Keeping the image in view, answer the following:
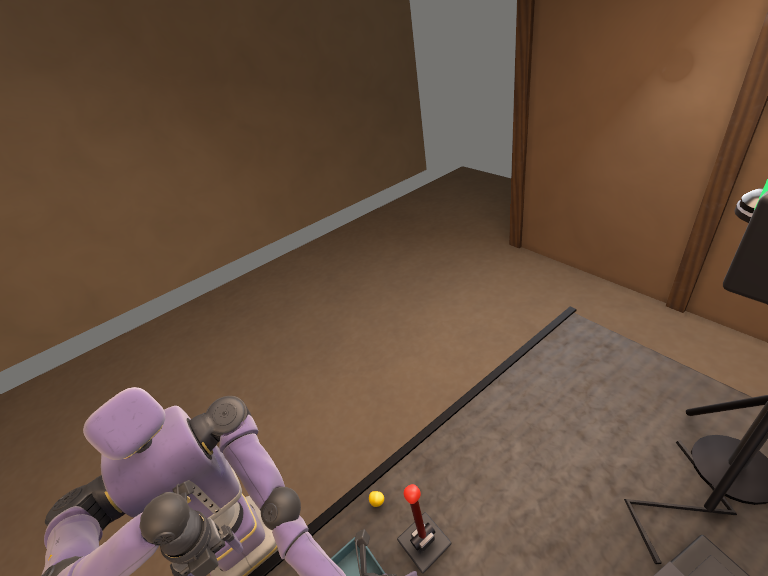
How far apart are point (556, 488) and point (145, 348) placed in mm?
3010

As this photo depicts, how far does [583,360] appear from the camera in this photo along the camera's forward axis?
136.9 cm

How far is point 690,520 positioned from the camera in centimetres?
95.0

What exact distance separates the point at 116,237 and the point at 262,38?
79.45 inches

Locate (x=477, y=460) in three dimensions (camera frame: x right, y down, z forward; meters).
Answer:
(0.273, 0.503, 1.152)

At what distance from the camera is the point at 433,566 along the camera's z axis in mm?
962

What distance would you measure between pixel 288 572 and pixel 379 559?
0.771 feet

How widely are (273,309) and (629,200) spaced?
2579mm

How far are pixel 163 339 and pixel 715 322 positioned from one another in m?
3.749

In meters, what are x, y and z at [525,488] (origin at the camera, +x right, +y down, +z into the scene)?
(0.383, 0.543, 1.069)

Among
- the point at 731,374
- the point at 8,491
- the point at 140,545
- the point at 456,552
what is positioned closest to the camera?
the point at 140,545

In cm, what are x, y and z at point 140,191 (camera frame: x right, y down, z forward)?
(-195.3, -77.4, 316.6)

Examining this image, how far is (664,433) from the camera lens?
1.125 m

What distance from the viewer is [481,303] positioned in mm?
2797

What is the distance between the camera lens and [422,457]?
3.892 feet

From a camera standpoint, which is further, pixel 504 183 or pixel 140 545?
pixel 504 183

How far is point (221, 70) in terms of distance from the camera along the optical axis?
3.170m

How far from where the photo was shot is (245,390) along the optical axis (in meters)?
2.510

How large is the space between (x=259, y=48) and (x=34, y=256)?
93.26 inches

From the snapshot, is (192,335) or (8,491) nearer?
(8,491)

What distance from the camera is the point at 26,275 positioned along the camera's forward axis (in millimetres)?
2940

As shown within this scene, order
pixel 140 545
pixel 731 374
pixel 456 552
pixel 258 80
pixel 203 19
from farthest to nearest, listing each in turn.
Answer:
pixel 258 80 → pixel 203 19 → pixel 731 374 → pixel 456 552 → pixel 140 545

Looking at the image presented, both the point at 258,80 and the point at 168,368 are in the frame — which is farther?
the point at 258,80
